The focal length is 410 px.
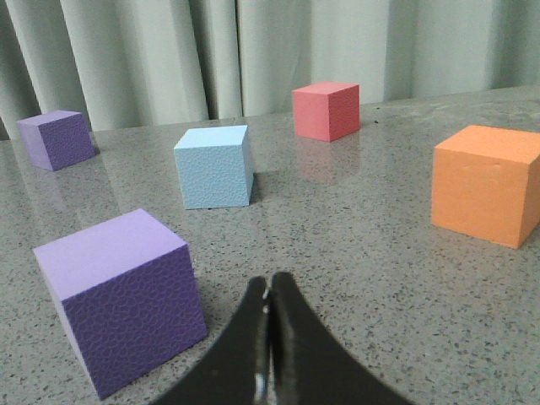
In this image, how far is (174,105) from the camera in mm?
686

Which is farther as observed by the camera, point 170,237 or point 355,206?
point 355,206

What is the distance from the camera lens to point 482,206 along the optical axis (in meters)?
0.280

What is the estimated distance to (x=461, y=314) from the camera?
0.228 metres

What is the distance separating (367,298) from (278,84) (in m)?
0.499

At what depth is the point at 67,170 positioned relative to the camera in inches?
20.66

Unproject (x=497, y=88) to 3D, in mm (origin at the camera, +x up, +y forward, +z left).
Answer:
(172, 688, -377)

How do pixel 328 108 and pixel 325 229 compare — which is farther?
pixel 328 108

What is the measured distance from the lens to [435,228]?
1.016 feet

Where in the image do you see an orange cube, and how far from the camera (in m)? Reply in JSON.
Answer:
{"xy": [484, 183], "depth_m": 0.273}

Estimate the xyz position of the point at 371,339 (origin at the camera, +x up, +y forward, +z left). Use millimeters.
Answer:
(-77, 218, -54)

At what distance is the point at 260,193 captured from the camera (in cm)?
40.3

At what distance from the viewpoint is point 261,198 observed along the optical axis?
1.281 feet

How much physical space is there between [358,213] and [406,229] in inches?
1.73

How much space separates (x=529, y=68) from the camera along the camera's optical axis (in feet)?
2.242

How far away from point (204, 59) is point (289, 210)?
0.413m

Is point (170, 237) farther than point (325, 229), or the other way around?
point (325, 229)

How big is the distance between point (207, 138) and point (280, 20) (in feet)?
1.154
